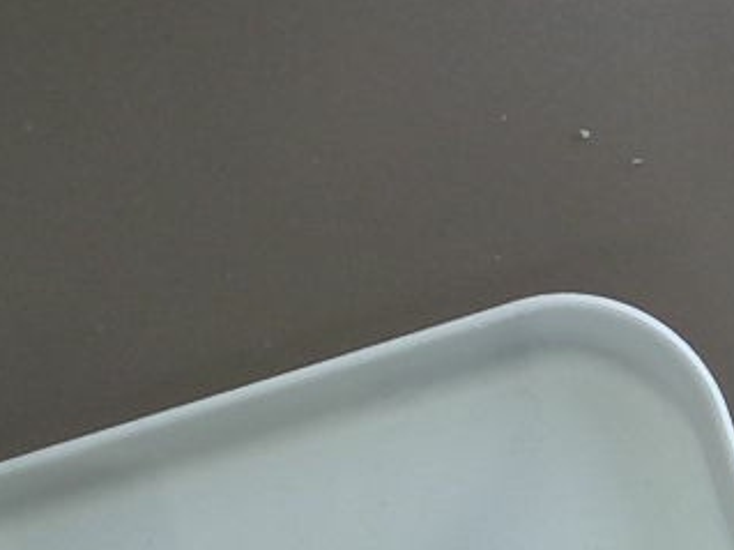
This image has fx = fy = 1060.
**Give an estimate of the distance between point column 228, row 528 and point column 139, row 228.
[1] 2.8 inches [2] 1.6 inches**
1

**Give an estimate of the distance between point column 709, row 150 and point column 173, row 212.
[1] 4.9 inches [2] 9.8 inches**
1

**Give an estimate of the distance between point column 240, row 245 and point column 424, row 456.
[1] 2.5 inches [2] 3.7 inches**
1

**Let me know the depth of point column 709, row 150.
[1] 9.1 inches [2] 4.3 inches**
1

**I want to know how far point column 139, row 228 is from the camera.
[1] 10.0 inches [2] 2.3 inches [3] 4.8 inches**
1

**How far is point column 228, row 528 from where the picture was taken?
[1] 43.7 inches [2] 9.5 inches [3] 93.7 inches [4] 20.3 inches**
2

**Point column 56, row 88 is how far from the camera?
[1] 36.1 inches [2] 19.3 inches [3] 10.4 inches**
3

**the camera and point column 424, row 456 less than 13 inches apart?
[1] No [2] Yes**
2

